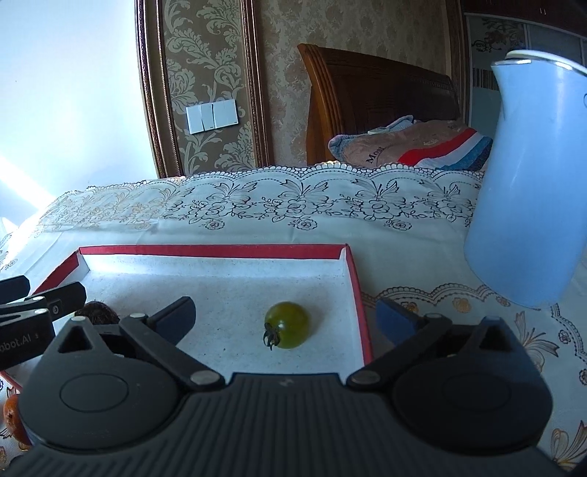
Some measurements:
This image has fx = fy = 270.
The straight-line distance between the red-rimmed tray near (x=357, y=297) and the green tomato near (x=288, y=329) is 2.1 inches.
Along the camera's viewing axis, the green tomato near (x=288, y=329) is 6.8 inches out.
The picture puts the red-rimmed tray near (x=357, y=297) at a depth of 7.3 inches.
